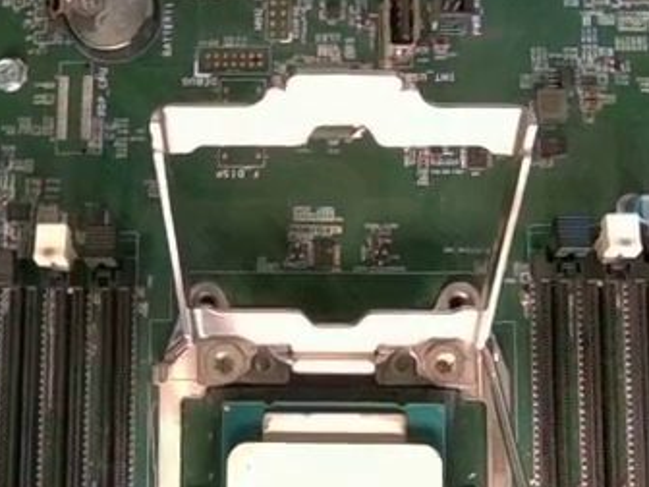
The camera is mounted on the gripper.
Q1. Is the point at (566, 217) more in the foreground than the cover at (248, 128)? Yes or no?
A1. No

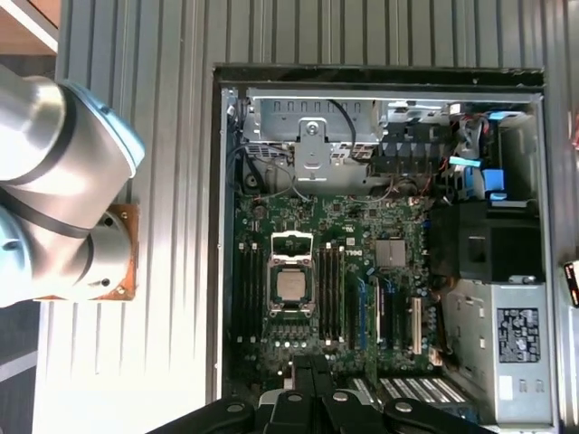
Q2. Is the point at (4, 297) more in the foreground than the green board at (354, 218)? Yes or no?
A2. Yes

